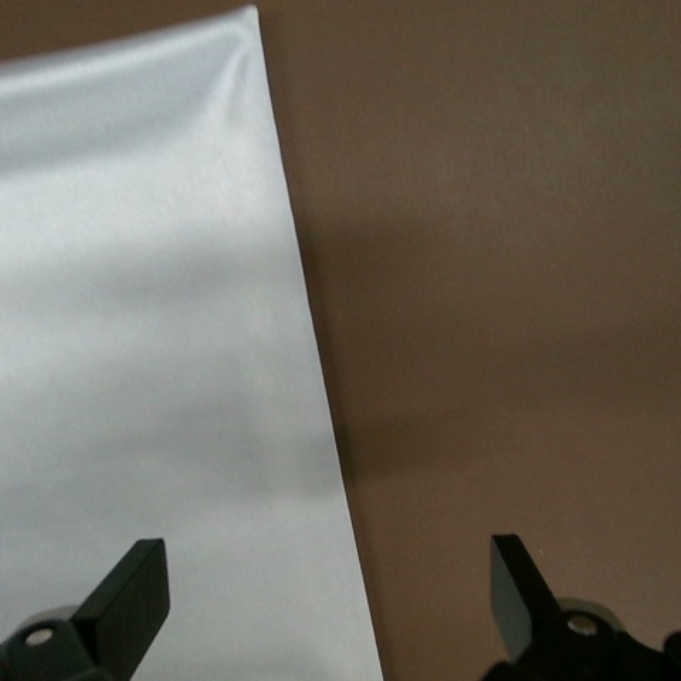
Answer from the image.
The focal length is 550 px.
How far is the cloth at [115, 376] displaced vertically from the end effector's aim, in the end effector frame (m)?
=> Up by 0.029 metres
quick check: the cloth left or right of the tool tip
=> Left
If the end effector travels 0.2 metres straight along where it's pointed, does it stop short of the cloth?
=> No
